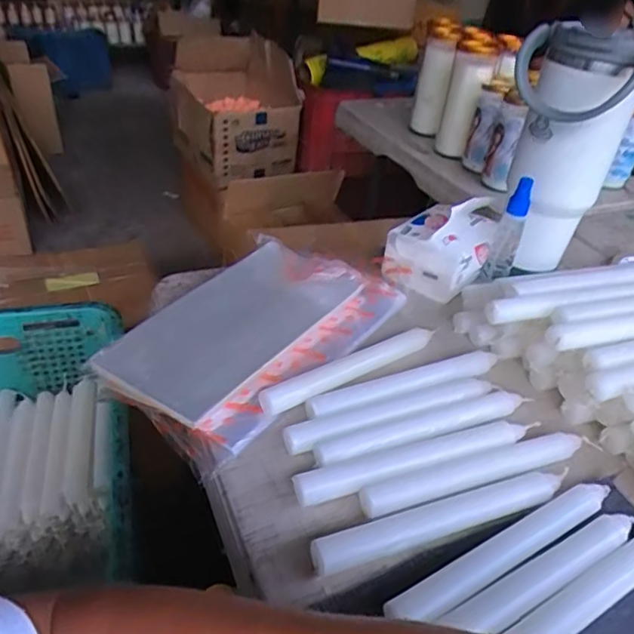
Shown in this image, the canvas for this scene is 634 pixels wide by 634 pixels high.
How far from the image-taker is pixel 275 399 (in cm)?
45.3

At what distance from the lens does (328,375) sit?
48.0 cm

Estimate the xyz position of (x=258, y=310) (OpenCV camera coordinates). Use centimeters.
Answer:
(-5.7, -0.6, 54.6)

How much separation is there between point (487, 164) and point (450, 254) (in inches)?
15.30

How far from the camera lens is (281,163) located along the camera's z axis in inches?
76.19

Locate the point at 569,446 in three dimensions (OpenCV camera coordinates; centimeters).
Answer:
(20.7, 10.6, 45.7)

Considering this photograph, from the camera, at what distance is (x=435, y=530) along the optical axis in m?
0.375

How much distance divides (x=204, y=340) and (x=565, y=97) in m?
0.414

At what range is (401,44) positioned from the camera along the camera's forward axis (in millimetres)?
2054

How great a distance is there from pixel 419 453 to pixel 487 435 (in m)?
0.064

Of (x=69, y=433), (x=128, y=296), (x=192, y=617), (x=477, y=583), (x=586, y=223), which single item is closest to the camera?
(x=192, y=617)

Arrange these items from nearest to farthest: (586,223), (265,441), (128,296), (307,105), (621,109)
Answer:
1. (265,441)
2. (621,109)
3. (586,223)
4. (128,296)
5. (307,105)

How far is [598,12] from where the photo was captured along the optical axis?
174.9 centimetres

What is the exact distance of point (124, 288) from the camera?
137.1 cm

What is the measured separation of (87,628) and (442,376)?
1.130 feet

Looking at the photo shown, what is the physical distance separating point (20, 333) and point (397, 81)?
1559 millimetres

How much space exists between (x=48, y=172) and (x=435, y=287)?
7.126ft

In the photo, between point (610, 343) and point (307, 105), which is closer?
point (610, 343)

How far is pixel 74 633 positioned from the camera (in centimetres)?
25.4

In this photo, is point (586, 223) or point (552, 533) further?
point (586, 223)

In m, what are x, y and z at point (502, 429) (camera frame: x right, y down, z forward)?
(0.153, 0.092, 0.460)

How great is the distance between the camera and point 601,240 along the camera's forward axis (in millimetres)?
826

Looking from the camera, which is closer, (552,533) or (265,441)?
(552,533)
